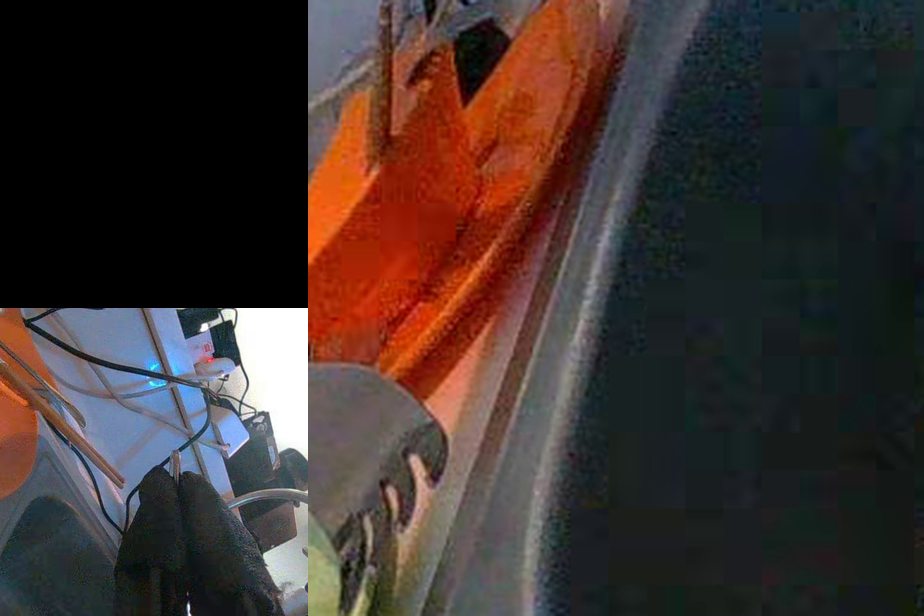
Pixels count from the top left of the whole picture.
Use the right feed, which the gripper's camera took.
Of the two, the fork tines near (354, 447) and point (659, 204), which is closest to the camera?

The fork tines near (354, 447) is in front.

Estimate depth: point (772, 275). [centimetres]

Maybe 33.0 cm.

Which one is farther, camera-wise: point (650, 588) or point (474, 73)?

Point (474, 73) is the more distant one.

point (590, 149) further than 20 cm from cam

Yes.

camera to point (641, 287) distance pls
[centimetres]

Maybe 30.0 cm.

How far does point (719, 487) lie from the point of view of this shot, in centimetres?

About 28.0 cm from the camera.

how far is it point (641, 287) to point (590, 149)
[centimetres]

About 7.4 cm, straight-line.

